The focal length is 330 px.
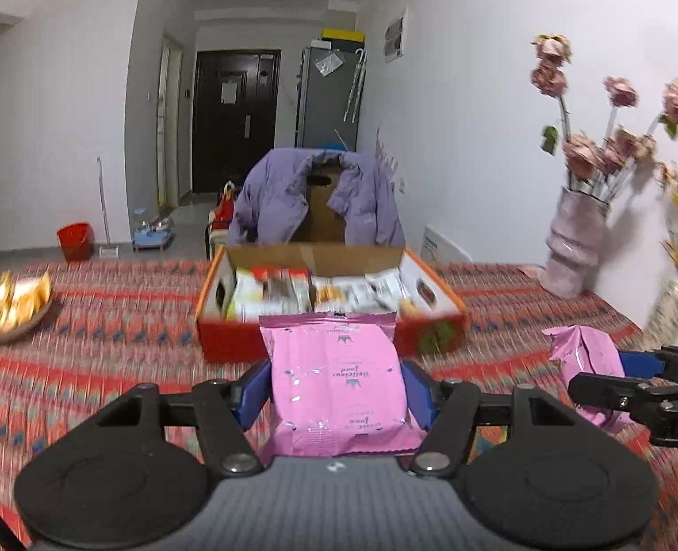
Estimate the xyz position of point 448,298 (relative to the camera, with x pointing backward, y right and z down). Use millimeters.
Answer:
(-440, 152, 31)

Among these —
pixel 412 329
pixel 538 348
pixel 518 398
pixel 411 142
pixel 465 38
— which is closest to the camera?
pixel 518 398

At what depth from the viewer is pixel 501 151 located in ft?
3.345

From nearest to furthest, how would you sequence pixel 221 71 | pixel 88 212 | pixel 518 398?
1. pixel 518 398
2. pixel 88 212
3. pixel 221 71

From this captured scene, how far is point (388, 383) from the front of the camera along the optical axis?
127 millimetres

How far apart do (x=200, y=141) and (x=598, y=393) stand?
4881 millimetres

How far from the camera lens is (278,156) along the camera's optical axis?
119.4 cm

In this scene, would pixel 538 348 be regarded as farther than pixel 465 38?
No

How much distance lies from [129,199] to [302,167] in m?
1.997

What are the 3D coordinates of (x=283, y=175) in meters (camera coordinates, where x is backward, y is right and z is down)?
(-1.171, -0.205, -0.367)

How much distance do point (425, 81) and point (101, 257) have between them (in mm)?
2709

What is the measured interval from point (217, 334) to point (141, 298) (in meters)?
0.237

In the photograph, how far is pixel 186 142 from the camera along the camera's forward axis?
154.97 inches

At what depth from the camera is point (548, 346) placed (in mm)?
451

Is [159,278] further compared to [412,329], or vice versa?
[159,278]

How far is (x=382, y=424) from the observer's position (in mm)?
111

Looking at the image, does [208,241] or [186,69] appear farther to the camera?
[186,69]

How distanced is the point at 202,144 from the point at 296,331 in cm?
477.8

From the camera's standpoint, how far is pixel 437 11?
4.162 feet

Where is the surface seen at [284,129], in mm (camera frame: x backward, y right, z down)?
(-4271, -756, -2035)

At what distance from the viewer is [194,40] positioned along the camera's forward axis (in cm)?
334.9

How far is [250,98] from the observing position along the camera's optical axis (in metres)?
3.992

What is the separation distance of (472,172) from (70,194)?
297.4 cm
